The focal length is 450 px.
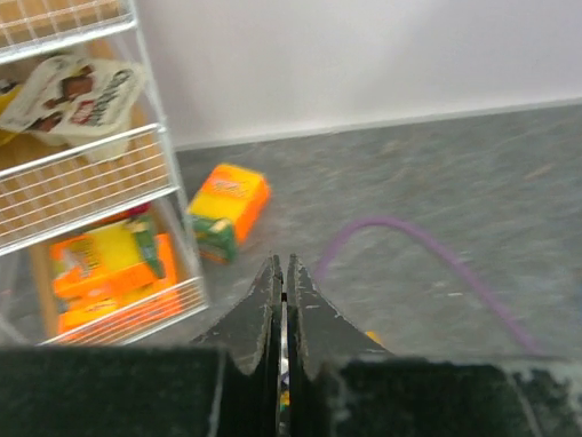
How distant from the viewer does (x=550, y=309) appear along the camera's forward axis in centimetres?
60.0

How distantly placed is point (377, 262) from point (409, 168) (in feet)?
0.655

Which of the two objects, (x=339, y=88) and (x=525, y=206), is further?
(x=339, y=88)

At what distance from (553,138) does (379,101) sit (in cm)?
32.5

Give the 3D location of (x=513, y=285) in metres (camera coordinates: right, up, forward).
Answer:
(0.310, -0.093, 0.622)

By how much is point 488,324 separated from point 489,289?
0.174 feet

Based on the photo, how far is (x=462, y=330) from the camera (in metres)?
0.582

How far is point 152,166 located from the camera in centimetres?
41.3

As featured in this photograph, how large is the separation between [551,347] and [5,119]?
2.158 ft

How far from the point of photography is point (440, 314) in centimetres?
59.5

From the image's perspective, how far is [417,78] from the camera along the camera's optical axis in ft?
2.603

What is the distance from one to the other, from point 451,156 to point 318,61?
28.1cm

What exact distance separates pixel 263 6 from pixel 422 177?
36.7 cm

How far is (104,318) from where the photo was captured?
510 mm

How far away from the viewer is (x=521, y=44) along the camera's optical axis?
77.9cm

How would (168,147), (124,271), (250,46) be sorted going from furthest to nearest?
(250,46)
(124,271)
(168,147)

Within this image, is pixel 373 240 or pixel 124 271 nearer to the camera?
pixel 124 271

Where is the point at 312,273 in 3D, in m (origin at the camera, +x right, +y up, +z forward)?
(0.030, -0.077, 0.631)

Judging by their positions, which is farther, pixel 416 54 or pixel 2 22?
pixel 416 54

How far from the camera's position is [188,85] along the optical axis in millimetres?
718

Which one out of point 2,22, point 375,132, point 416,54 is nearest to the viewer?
point 2,22

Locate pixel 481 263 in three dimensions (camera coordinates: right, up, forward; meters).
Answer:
(0.275, -0.065, 0.644)

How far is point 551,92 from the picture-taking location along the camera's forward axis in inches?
34.70
